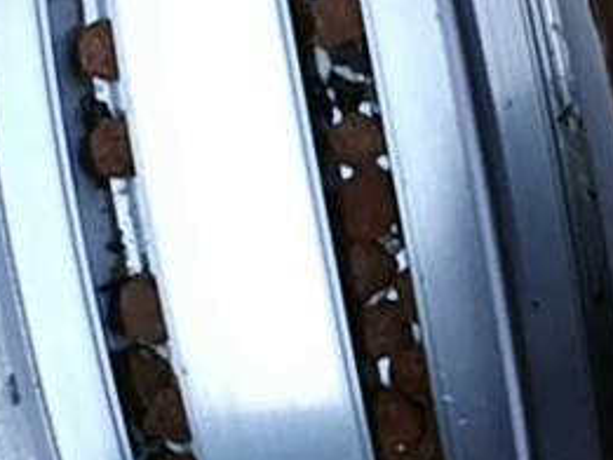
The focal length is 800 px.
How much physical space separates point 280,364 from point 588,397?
0.122 ft

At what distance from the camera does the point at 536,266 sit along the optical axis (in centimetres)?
9.0

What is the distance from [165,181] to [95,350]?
23mm

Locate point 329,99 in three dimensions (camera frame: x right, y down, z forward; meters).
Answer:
(0.003, -0.016, 0.095)

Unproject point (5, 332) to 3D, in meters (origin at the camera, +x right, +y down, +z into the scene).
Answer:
(-0.038, 0.013, 0.096)

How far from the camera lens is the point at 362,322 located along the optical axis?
98 mm

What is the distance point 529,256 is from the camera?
0.296 feet

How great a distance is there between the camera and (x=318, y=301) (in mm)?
93

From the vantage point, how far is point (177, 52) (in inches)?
3.66

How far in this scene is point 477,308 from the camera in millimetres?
91

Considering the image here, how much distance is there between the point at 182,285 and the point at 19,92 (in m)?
0.03

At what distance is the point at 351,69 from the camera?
0.308 feet

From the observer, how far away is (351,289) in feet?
0.32

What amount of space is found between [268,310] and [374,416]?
1.8cm

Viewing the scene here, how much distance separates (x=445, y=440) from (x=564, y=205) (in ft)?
0.10

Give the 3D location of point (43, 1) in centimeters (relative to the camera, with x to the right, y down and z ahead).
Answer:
(-3.3, -2.9, 9.4)

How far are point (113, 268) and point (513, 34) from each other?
0.184 feet

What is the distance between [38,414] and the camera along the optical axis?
96 mm
